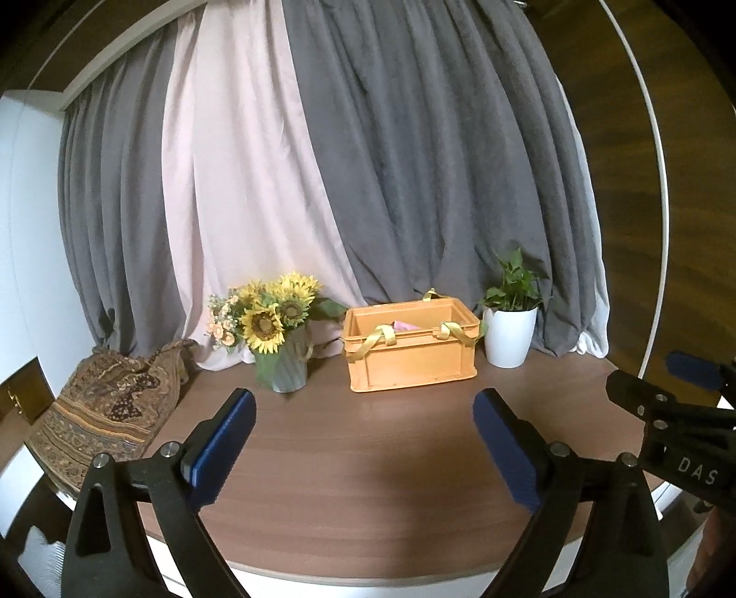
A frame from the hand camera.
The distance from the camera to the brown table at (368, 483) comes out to 38.0 centimeters.
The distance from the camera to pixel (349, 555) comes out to 26.1 centimeters.
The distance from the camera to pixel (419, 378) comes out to 60.3 centimeters.
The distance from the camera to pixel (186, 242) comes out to 65.4 centimeters.
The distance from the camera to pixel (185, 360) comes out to 72.2 centimeters.
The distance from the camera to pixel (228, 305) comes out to 52.5 centimeters.
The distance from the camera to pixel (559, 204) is 48.8 centimeters.
